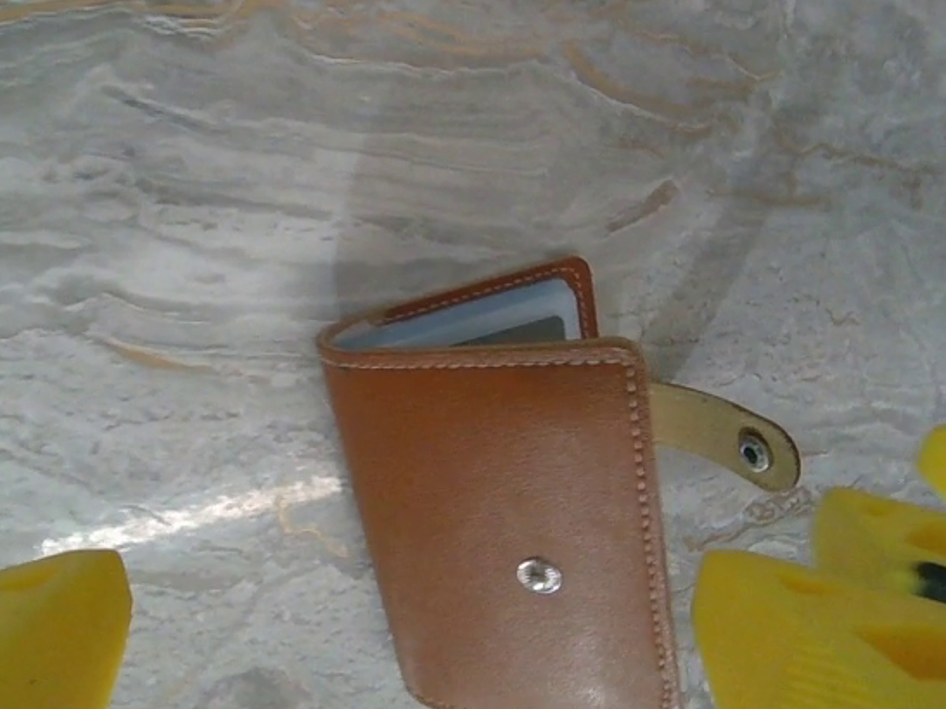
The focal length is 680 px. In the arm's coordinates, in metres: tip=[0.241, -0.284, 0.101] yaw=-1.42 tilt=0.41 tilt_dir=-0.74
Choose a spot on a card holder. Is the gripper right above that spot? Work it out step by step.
Card holder: at (505, 523)
Spot straight below the gripper: (302, 407)
Gap right in the picture: about 0.035 m
Gap up in the picture: about -0.015 m
Picture right, in the arm's axes = (cos(yaw), sin(yaw)) = (cos(-1.42), sin(-1.42)) = (0.150, -0.989)
Picture up, in the arm's axes = (-sin(yaw), cos(yaw)) = (0.989, 0.150)
Move = gap right * picture right + gap up * picture up = 0.035 * (0.150, -0.989) + (-0.015) * (0.989, 0.150) = (-0.010, -0.037) m
New position = tip + move = (0.241, -0.284) + (-0.010, -0.037) = (0.231, -0.321) m
Length of the move = sqrt((-0.010)^2 + (-0.037)^2) = 0.038 m
Lined up (within 0.02 m)? 0.038 >= 0.02, so no
